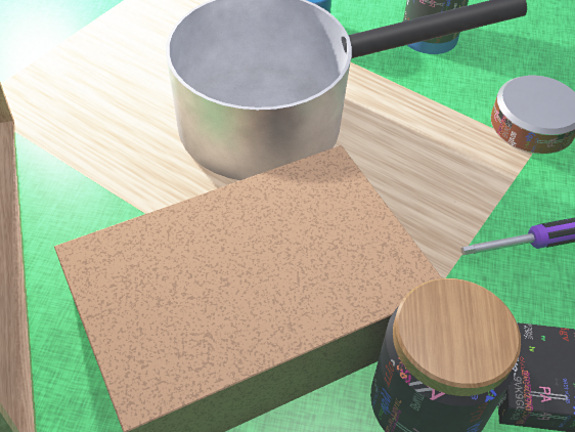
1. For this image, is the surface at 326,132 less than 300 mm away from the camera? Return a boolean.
false
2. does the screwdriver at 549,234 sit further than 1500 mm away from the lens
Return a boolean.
false
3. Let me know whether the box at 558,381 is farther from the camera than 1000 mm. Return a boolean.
false
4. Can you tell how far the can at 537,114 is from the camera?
around 709 mm
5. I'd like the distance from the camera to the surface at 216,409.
around 500 mm
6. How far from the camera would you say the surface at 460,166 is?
around 710 mm
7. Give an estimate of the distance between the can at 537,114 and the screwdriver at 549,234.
around 138 mm
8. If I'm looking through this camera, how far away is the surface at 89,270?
around 536 mm
